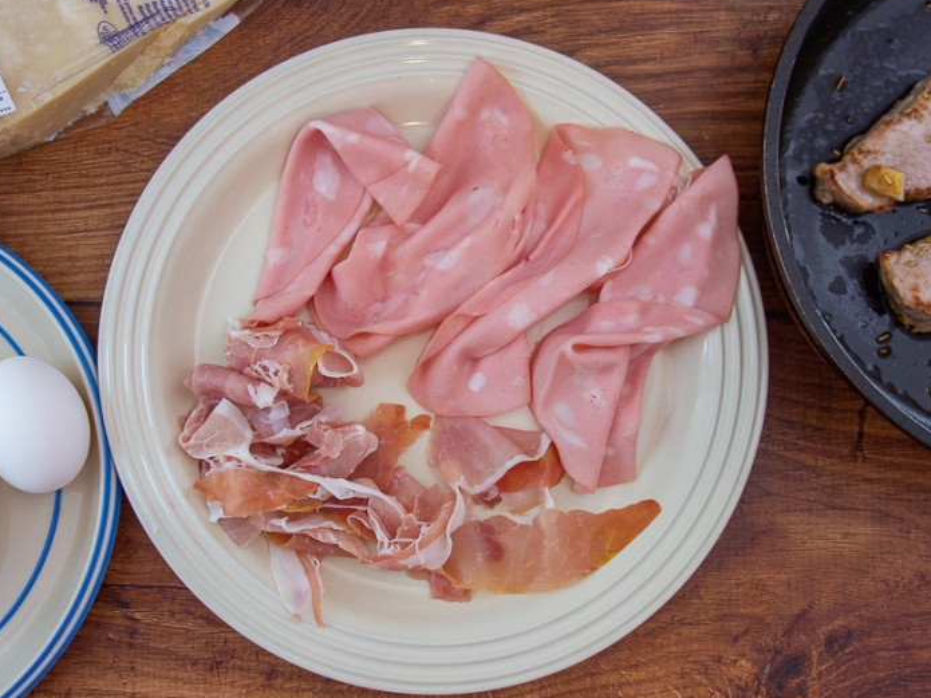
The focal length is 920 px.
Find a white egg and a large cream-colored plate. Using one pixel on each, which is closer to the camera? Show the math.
White egg: at (31, 425), depth: about 35.5 cm
Large cream-colored plate: at (217, 279), depth: about 41.3 cm
Comparison: 35.5 < 41.3
Closer: white egg
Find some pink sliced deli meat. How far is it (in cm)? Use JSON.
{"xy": [636, 331], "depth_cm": 39.8}
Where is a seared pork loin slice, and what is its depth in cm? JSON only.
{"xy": [916, 148], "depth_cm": 38.7}
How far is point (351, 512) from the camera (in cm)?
39.9
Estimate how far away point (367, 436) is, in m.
0.395
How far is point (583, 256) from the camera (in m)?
0.404
